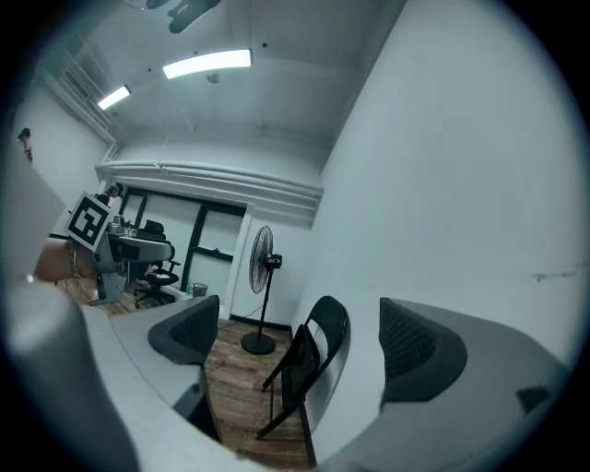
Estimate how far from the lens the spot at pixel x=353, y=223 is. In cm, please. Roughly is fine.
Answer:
75 cm
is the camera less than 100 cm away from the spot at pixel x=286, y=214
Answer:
no
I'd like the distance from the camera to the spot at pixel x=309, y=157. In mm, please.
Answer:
2185 mm
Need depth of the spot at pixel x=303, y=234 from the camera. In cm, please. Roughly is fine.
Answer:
209 cm
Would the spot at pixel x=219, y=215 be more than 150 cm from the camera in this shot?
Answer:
yes
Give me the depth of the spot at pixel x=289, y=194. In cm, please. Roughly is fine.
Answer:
203 cm
